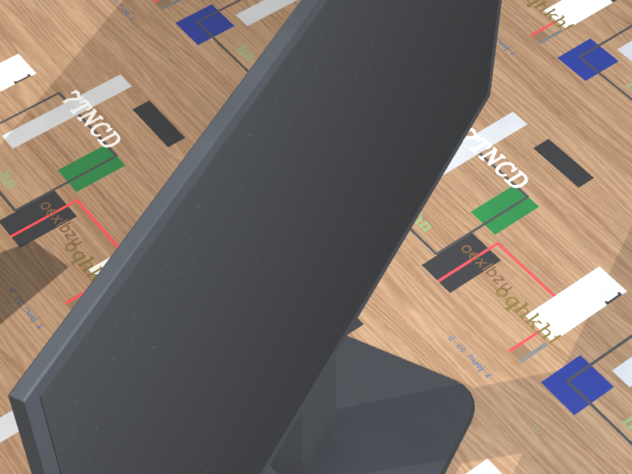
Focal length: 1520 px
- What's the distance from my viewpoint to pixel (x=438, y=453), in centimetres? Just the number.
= 115.6
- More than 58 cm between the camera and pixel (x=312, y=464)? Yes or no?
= Yes
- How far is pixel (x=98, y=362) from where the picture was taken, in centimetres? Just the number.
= 67.0
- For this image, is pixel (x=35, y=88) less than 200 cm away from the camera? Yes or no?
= Yes
